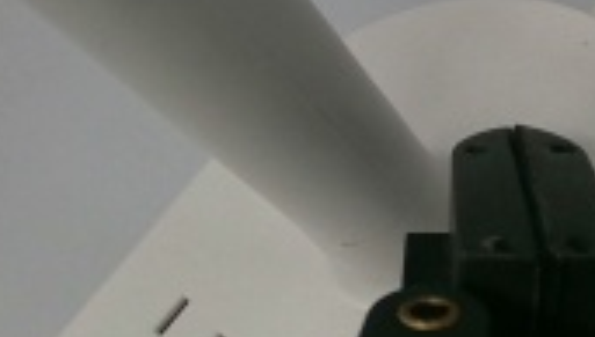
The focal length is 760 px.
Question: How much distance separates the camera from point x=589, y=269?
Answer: 6.9 cm.

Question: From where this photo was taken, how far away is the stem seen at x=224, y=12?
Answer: 7.9 cm.

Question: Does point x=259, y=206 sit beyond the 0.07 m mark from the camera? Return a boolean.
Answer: True

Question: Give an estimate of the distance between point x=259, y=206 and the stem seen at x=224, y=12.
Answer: 7.2 cm.

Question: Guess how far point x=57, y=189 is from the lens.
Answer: 23.8 cm.

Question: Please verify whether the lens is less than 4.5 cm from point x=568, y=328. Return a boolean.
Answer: False

